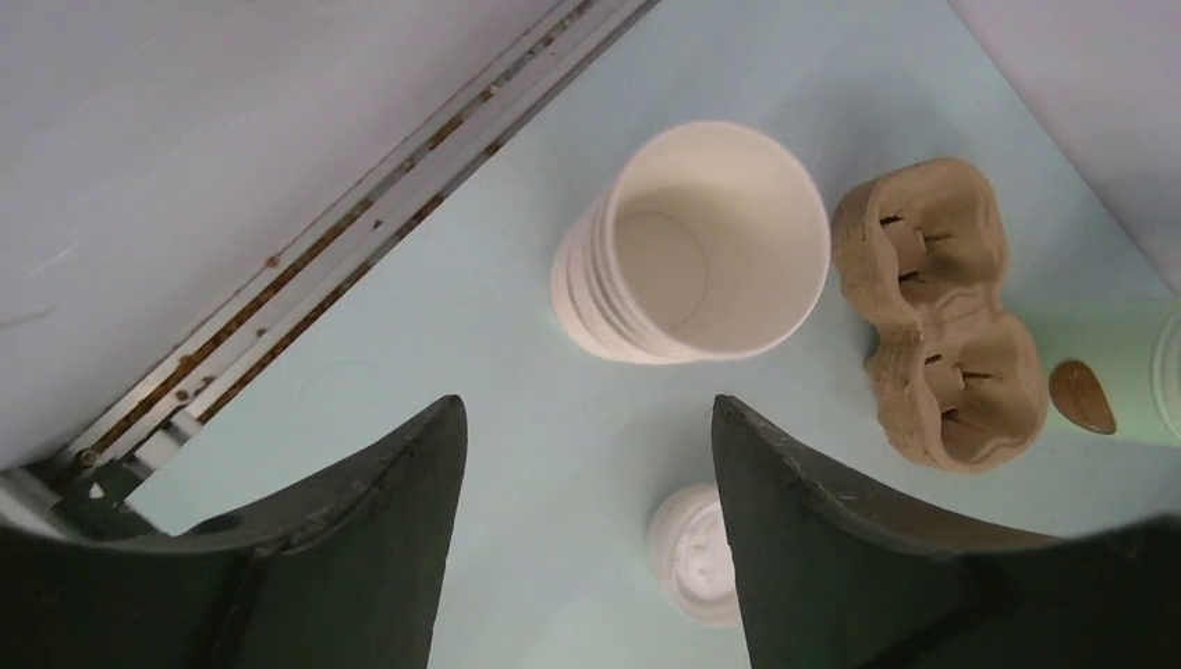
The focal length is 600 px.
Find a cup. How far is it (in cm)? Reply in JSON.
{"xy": [1109, 342], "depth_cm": 40.5}
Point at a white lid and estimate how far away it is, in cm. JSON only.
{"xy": [691, 558], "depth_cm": 41.1}
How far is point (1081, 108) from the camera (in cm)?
48.8
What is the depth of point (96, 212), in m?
0.24
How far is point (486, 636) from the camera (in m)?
0.42
